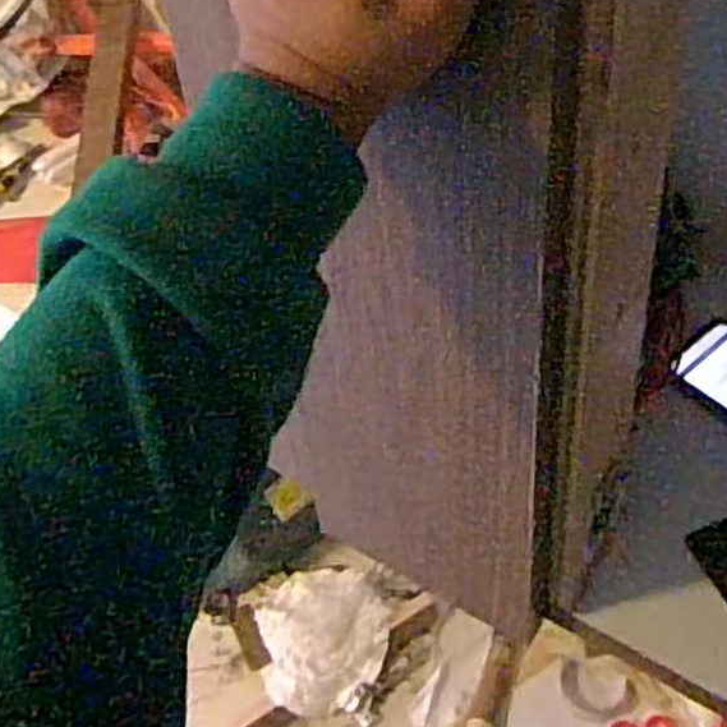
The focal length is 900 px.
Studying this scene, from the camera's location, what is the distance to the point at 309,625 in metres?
1.23

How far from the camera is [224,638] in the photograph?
1.28 m

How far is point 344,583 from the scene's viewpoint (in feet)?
4.09

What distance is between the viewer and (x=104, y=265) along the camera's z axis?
0.940 feet

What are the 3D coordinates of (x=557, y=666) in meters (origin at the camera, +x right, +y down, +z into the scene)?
(0.242, 0.355, 1.152)

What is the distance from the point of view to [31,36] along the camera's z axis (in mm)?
945

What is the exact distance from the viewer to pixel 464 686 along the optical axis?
46.19 inches

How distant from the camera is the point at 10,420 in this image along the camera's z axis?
0.902 feet

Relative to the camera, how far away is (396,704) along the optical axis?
1.18 metres

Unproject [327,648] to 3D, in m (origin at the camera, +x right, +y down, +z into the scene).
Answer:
(-0.038, 0.343, 1.211)

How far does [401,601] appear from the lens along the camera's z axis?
1.23 m
